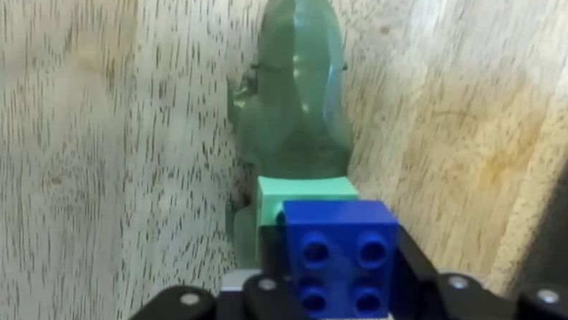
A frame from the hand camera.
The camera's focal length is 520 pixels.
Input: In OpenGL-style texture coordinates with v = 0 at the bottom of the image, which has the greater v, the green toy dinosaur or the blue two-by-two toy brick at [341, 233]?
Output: the green toy dinosaur
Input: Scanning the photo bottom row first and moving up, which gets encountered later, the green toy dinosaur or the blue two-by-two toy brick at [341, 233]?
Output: the green toy dinosaur
